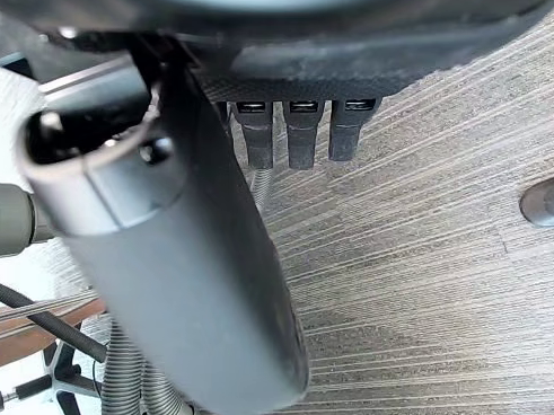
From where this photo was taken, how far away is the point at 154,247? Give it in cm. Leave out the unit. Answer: 5.5
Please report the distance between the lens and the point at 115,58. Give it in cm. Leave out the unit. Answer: 5.3
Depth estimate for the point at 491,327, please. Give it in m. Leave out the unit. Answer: 0.586
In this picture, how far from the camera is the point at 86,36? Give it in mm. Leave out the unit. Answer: 51
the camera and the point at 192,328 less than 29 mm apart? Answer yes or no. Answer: No
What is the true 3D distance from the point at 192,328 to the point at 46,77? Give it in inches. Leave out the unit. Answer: 1.9
